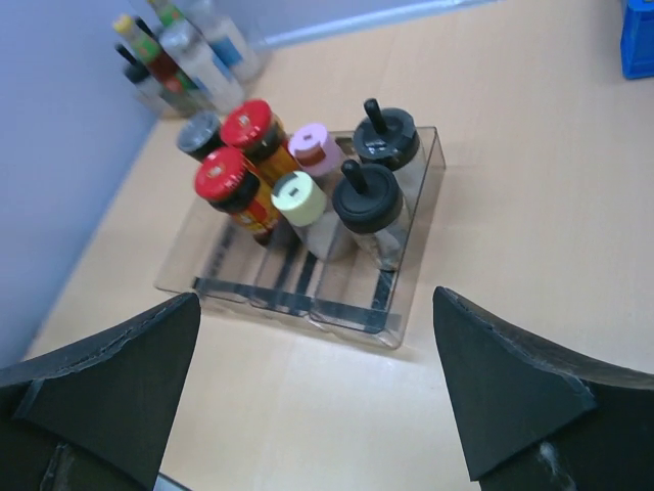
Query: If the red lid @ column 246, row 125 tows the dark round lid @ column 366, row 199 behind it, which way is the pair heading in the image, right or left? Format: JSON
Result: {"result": "left"}
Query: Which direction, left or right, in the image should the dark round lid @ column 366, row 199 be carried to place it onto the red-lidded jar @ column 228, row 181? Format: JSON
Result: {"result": "left"}
